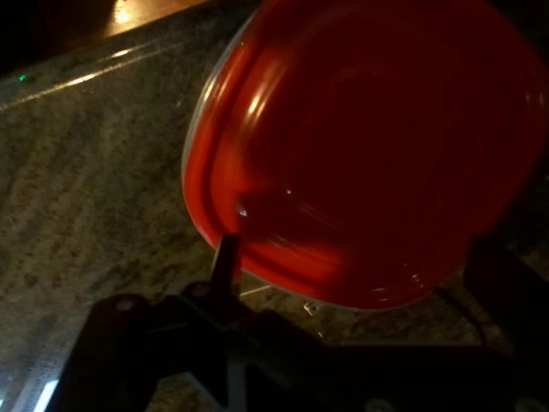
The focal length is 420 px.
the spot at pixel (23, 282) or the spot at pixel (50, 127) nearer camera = The spot at pixel (50, 127)
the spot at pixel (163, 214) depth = 297 mm
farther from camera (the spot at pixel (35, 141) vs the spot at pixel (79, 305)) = The spot at pixel (79, 305)
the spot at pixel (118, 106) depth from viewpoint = 264 mm
